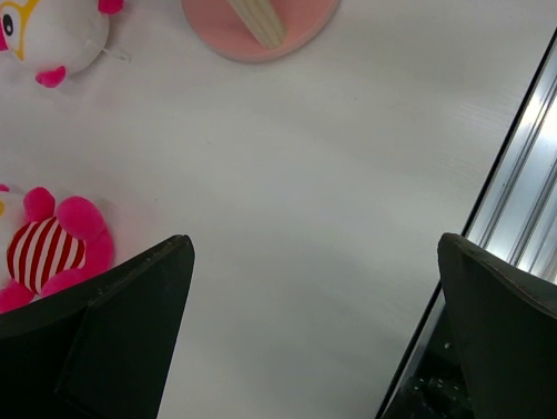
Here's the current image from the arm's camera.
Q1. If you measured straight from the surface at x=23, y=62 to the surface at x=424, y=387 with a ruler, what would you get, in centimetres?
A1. 50.3 centimetres

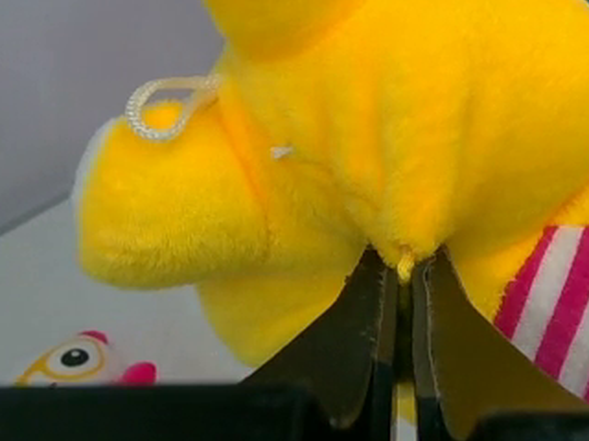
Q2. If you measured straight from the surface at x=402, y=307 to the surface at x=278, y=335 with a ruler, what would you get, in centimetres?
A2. 6.1 centimetres

